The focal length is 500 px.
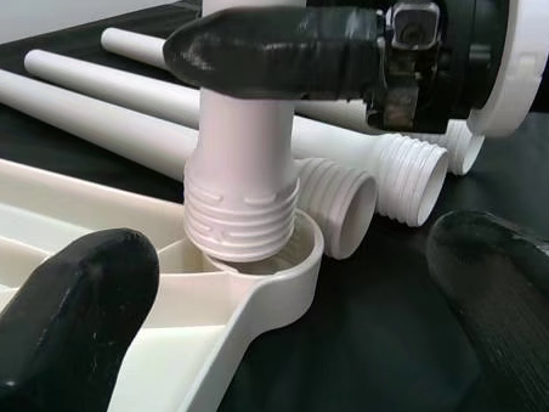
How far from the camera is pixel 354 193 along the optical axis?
23.7cm

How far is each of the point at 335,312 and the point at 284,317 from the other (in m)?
0.026

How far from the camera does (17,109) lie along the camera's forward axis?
1.291ft

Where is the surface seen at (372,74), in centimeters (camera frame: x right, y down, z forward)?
(2.8, -3.8, 14.1)

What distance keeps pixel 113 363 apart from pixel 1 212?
0.752ft

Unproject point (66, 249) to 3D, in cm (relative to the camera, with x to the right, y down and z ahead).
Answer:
(-3.4, 0.7, 8.0)

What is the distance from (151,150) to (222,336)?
143 mm

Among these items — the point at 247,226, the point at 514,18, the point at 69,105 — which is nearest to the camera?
the point at 514,18

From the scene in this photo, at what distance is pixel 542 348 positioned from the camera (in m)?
0.072

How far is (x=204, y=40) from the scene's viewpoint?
0.460 feet

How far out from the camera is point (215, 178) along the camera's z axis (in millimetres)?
191

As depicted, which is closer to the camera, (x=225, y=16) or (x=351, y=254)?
(x=225, y=16)

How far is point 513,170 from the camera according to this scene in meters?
0.355

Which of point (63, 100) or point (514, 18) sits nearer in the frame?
point (514, 18)

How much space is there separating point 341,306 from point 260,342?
0.140 feet

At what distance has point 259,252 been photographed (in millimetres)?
208

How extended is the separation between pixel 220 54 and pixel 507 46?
7.9cm

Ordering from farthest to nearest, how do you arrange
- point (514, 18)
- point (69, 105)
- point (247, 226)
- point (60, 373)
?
point (69, 105) > point (247, 226) > point (514, 18) > point (60, 373)

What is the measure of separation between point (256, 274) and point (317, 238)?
3.1cm

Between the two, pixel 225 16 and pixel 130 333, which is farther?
pixel 225 16

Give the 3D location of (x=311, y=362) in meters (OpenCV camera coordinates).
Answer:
(0.015, 0.066, 0.214)

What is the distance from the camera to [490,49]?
0.456ft

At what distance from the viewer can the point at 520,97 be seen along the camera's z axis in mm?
140
